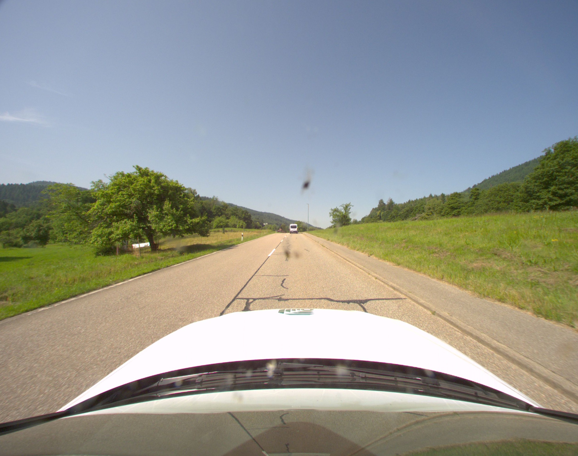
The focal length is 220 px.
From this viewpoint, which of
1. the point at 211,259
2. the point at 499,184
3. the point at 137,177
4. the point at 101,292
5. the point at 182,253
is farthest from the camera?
the point at 499,184

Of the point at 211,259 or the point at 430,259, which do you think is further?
the point at 211,259

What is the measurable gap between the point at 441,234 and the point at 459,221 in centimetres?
250

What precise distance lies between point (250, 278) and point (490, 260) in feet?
21.5

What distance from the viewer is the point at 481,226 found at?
8.14 metres

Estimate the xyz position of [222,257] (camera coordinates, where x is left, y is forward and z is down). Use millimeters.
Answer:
(3890, 11929, 1676)

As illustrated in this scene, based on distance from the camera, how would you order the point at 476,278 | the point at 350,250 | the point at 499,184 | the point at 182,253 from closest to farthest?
the point at 476,278
the point at 350,250
the point at 182,253
the point at 499,184

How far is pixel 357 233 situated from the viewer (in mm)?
18445

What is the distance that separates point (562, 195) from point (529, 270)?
4704cm

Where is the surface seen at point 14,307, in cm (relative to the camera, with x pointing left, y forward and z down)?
(567, 440, 162)

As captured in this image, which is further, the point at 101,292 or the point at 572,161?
the point at 572,161

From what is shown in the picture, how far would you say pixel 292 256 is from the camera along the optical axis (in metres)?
11.9

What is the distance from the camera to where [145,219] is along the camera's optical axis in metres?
15.7

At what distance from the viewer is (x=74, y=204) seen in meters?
24.8

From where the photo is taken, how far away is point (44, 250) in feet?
228

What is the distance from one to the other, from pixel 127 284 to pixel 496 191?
79.8 metres

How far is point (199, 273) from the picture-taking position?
7.65m

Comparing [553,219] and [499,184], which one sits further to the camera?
[499,184]

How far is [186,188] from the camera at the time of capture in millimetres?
17614

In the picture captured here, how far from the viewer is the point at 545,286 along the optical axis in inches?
150

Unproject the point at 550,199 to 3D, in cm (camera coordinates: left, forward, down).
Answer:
(-3858, 3244, -406)

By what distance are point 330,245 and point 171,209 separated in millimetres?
11853

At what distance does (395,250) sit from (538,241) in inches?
172
